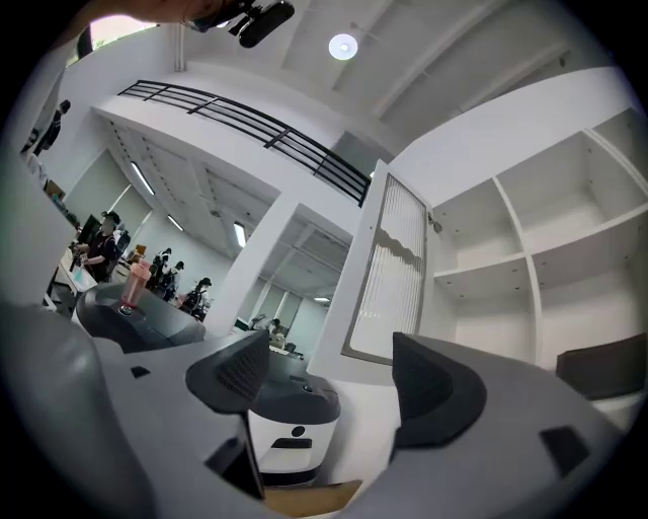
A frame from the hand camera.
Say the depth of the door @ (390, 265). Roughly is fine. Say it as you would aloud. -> thirty-six centimetres
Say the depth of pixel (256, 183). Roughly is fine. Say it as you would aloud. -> one hundred forty-eight centimetres
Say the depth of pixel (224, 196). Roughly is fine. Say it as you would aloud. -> two hundred thirty-one centimetres
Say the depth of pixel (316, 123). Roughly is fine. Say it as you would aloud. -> two hundred sixty-three centimetres
